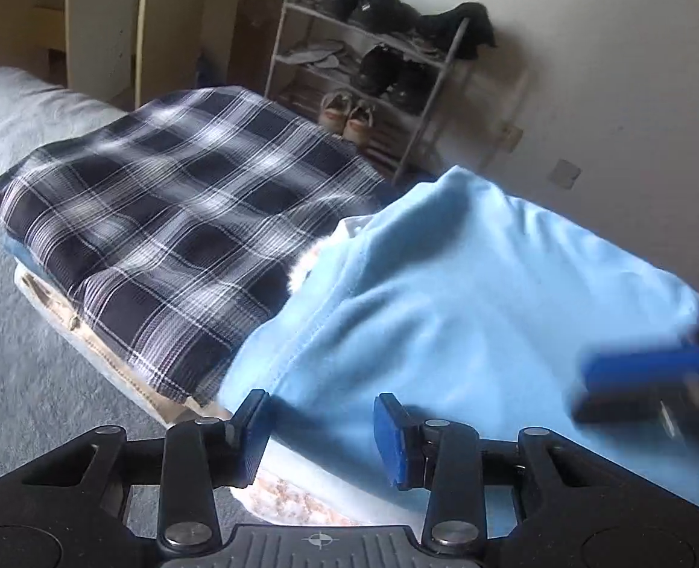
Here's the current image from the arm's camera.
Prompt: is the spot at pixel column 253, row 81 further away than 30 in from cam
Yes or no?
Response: yes

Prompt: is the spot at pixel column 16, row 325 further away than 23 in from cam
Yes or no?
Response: no

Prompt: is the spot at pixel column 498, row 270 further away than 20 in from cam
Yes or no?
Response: no

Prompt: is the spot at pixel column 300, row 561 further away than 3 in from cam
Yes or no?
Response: no

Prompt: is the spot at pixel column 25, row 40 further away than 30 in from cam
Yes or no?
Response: yes

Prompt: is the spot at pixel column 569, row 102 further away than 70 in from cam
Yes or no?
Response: no

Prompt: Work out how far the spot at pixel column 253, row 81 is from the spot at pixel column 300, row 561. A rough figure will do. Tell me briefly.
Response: Approximately 54 in.

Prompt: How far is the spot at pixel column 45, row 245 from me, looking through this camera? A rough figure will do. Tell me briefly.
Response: Its depth is about 9 in.

